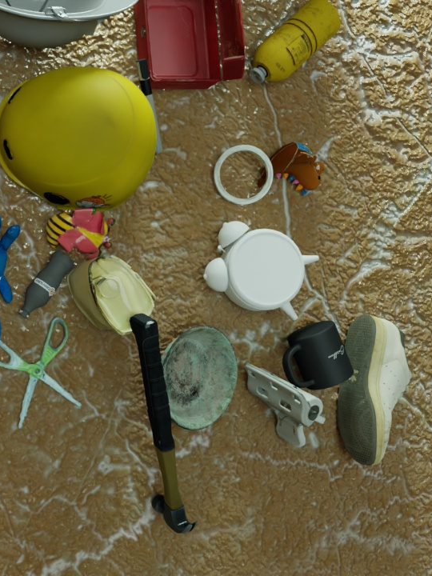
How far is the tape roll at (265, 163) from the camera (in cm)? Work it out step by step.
Edges: (242, 144), (242, 205)
Actual size across the line of sight ≈ 9.7 cm
Apparent size = 205 - 144 = 61 px
Focal length ≈ 730 px
Distance = focal length × actual size / apparent size = 730 × 9.7 / 61 = 116.1 cm
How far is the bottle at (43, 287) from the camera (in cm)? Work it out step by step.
Edges: (67, 254), (22, 316)
Actual size across the line of sight ≈ 11.2 cm
Apparent size = √((67 - 22)² + (316 - 254)²) = 77 px
Distance = focal length × actual size / apparent size = 730 × 11.2 / 77 = 106.2 cm
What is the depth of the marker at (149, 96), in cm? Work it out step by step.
Edges: (140, 58), (158, 153)
Actual size across the line of sight ≈ 14.6 cm
Apparent size = √((158 - 140)² + (153 - 58)²) = 97 px
Distance = focal length × actual size / apparent size = 730 × 14.6 / 97 = 109.9 cm
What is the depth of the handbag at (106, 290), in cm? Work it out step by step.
Edges: (75, 266), (131, 331)
Actual size across the line of sight ≈ 12.3 cm
Apparent size = √((131 - 75)² + (331 - 266)²) = 86 px
Distance = focal length × actual size / apparent size = 730 × 12.3 / 86 = 104.4 cm
